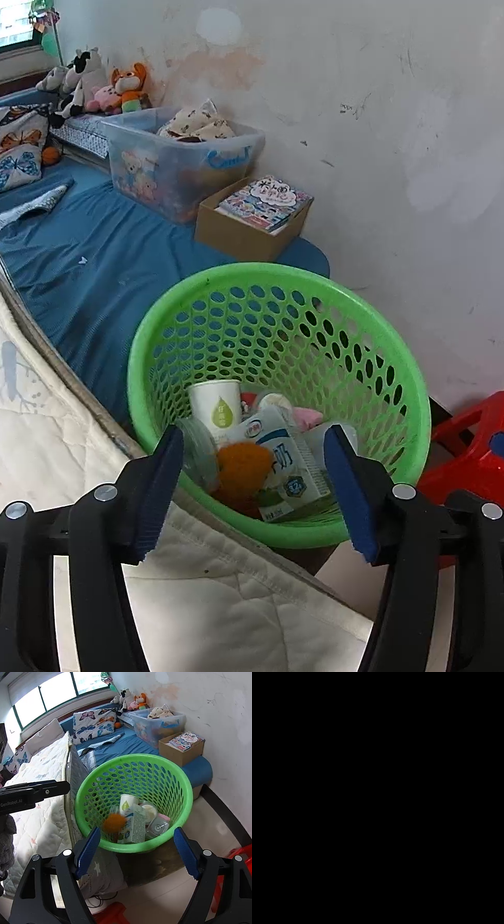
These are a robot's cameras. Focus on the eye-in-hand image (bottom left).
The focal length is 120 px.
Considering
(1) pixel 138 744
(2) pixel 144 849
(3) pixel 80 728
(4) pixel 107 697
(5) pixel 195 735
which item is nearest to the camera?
(2) pixel 144 849

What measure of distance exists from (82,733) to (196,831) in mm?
1618

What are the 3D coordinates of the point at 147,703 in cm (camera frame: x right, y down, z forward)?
(21.3, -104.2, 100.2)

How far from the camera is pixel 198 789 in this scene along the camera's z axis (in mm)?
770

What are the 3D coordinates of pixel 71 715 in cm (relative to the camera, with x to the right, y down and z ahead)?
(-92.1, -132.5, 145.5)

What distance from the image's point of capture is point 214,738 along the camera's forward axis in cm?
53.1

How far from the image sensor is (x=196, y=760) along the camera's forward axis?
67.3 cm

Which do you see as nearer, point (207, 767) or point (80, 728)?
point (207, 767)

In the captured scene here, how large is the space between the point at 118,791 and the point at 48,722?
7.799 ft

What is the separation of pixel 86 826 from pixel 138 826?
0.126 m

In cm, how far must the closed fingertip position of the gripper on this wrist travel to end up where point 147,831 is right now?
16.6

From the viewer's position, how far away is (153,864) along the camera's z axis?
13.98 inches

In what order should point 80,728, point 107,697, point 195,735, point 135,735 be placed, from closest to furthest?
point 195,735 < point 135,735 < point 80,728 < point 107,697

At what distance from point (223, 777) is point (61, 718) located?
2.237 meters

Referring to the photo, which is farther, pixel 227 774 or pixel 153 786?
pixel 227 774

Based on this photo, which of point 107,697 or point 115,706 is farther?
point 107,697

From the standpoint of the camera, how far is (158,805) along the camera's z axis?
42.6 cm

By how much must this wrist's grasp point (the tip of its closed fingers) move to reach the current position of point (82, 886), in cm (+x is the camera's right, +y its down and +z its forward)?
(-8.2, 9.5, 0.4)

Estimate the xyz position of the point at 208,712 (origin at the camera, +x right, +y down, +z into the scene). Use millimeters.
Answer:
(490, -529, 449)

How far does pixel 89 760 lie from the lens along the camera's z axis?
0.946 meters

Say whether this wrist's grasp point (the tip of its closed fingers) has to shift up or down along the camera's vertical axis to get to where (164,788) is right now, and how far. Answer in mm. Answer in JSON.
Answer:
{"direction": "up", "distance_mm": 65}

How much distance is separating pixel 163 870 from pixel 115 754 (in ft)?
2.722

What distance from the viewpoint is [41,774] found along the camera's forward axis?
35.7cm

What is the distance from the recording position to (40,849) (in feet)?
0.563

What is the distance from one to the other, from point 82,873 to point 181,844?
0.268 ft

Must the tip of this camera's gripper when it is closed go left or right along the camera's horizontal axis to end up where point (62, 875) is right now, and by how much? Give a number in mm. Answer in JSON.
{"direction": "left", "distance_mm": 51}

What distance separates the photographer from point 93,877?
0.555ft
